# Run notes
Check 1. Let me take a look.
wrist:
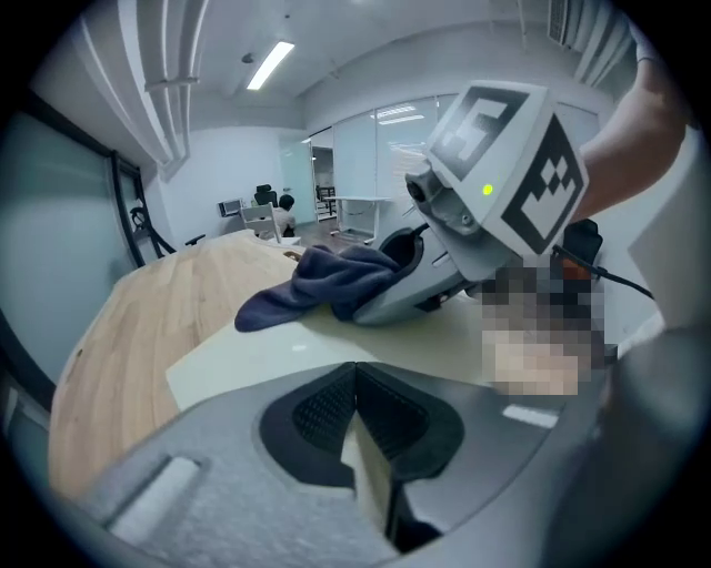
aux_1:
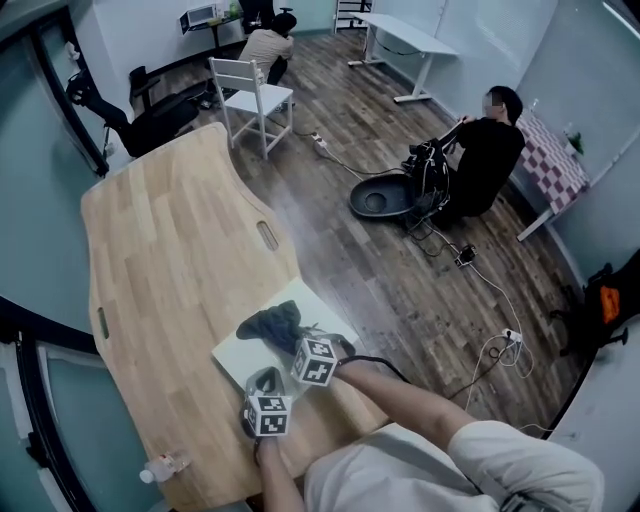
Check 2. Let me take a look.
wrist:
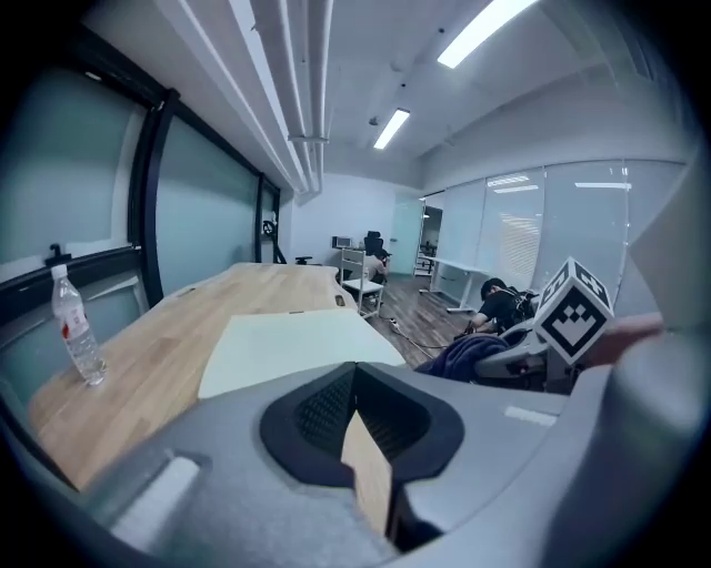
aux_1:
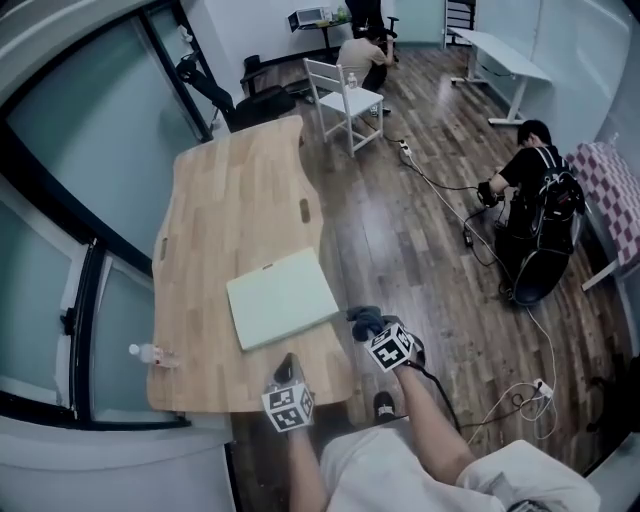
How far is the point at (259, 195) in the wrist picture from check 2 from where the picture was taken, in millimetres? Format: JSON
{"answer_mm": 1969}
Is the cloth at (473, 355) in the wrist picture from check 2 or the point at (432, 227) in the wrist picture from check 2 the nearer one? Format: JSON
{"answer": "cloth at (473, 355) in the wrist picture from check 2"}
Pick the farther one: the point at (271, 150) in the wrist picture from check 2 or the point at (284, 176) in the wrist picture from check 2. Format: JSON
{"answer": "point at (284, 176) in the wrist picture from check 2"}
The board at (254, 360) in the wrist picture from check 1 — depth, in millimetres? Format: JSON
{"answer_mm": 124}
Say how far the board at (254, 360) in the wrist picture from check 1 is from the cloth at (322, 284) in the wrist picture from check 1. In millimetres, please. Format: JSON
{"answer_mm": 90}
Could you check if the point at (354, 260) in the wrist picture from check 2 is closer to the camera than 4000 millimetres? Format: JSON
{"answer": true}
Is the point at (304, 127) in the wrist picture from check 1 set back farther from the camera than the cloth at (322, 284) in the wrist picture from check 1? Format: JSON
{"answer": true}
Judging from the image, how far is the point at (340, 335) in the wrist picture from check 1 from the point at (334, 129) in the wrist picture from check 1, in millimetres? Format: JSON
{"answer_mm": 4416}
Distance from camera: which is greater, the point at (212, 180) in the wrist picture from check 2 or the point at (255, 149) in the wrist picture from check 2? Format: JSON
{"answer": "point at (255, 149) in the wrist picture from check 2"}
